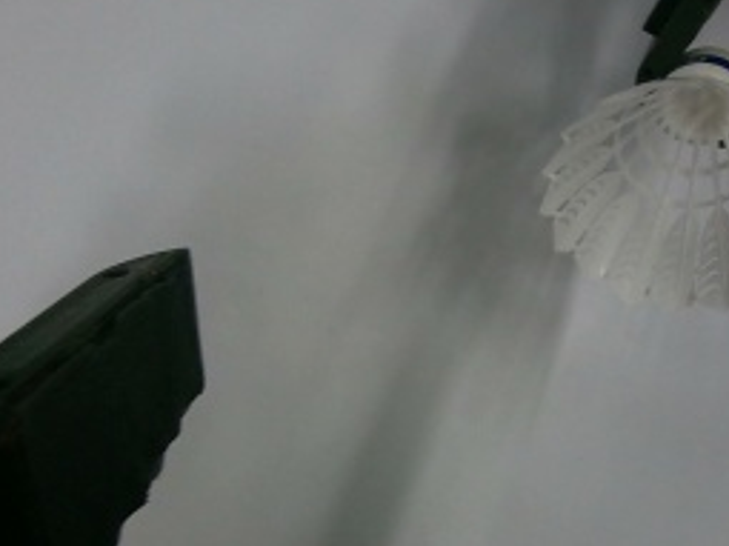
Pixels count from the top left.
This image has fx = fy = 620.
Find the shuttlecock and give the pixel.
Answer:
x=690, y=190
